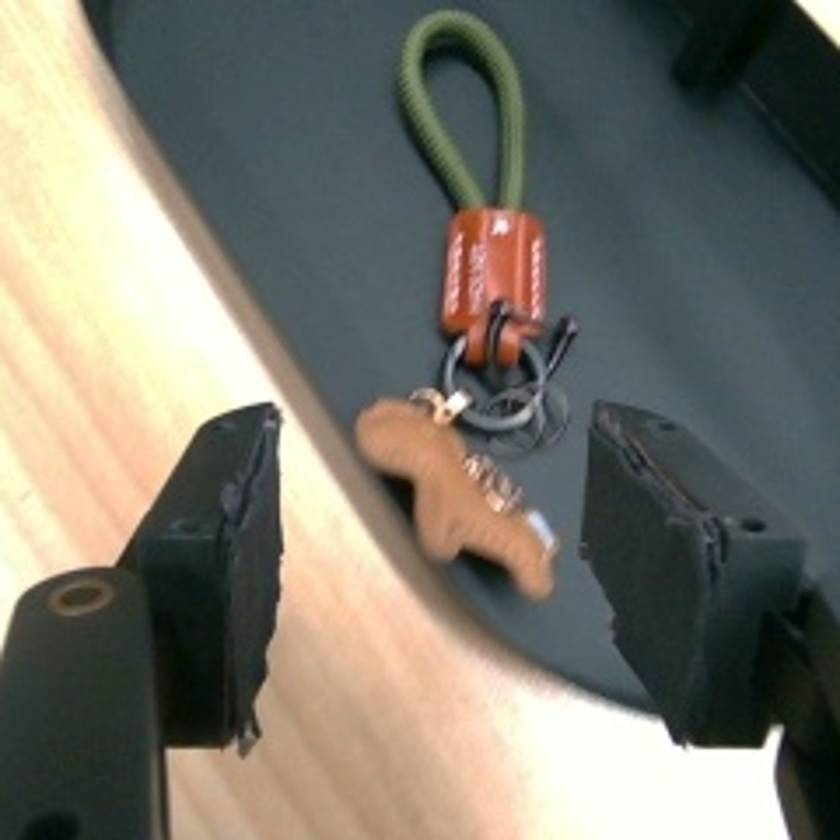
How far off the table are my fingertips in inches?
around 3.2 in

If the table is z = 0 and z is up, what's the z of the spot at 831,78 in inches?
around 1.0 in

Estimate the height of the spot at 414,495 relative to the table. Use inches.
around 0.0 in

